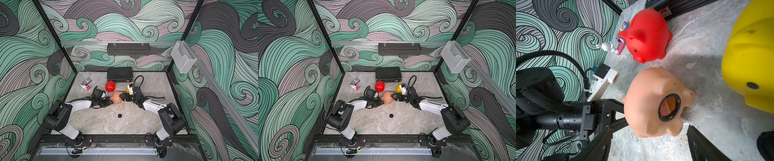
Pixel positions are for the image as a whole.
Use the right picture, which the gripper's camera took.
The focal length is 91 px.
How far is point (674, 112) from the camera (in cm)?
13.7
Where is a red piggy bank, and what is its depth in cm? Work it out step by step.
Position in the image: (648, 35)
Opposite edges: (628, 50), (667, 24)
Size in pixels = sqrt((667 - 628)^2 + (50 - 24)^2) = 47 px
True size: about 10.7 cm
Distance from the camera = focal length * true size / size in pixels = 91 * 10.7 / 47 = 20.7 cm
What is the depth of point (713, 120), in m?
0.147
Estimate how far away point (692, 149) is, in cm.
8.6
